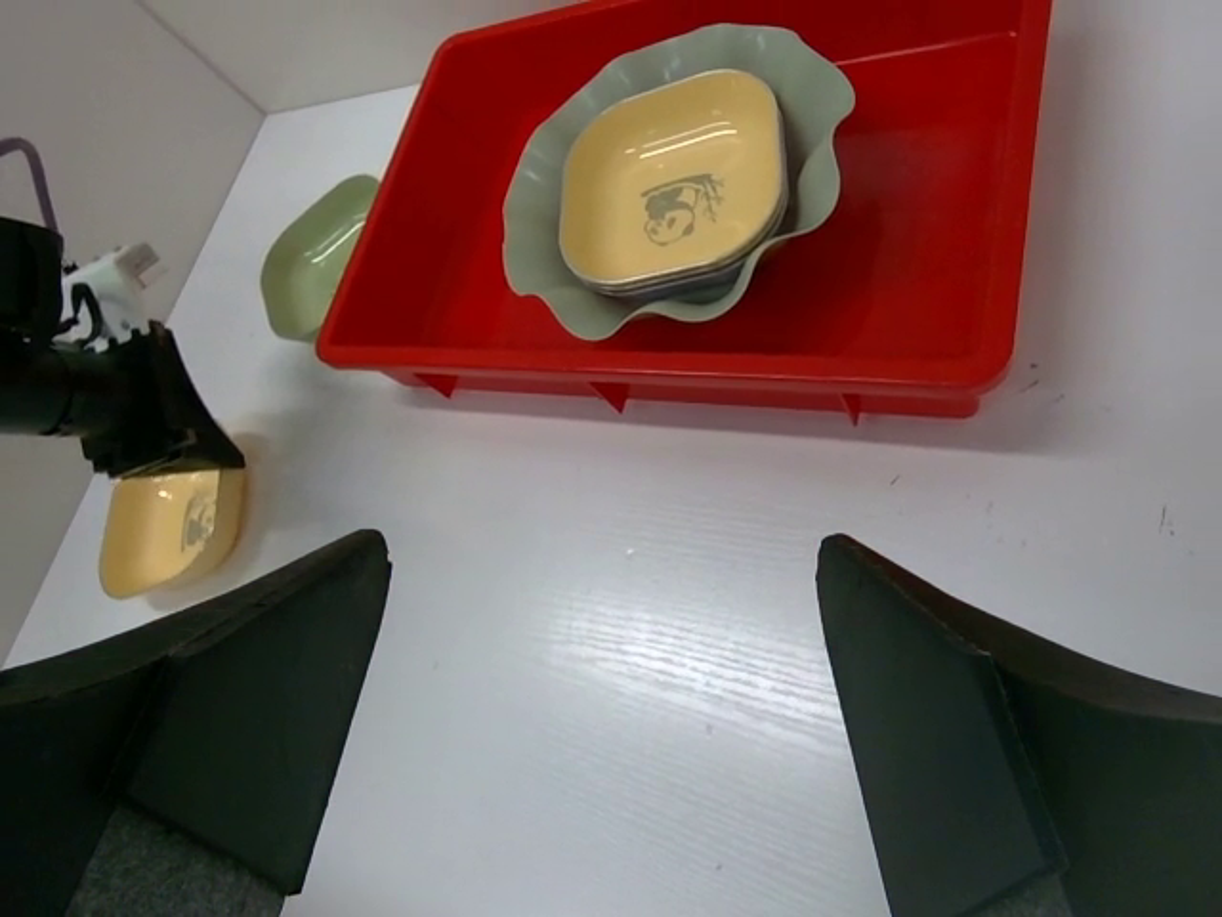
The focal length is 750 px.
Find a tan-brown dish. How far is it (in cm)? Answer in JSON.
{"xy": [676, 172], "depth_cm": 49.6}
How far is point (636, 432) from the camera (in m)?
0.468
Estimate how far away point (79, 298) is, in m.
0.498
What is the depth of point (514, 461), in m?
0.502
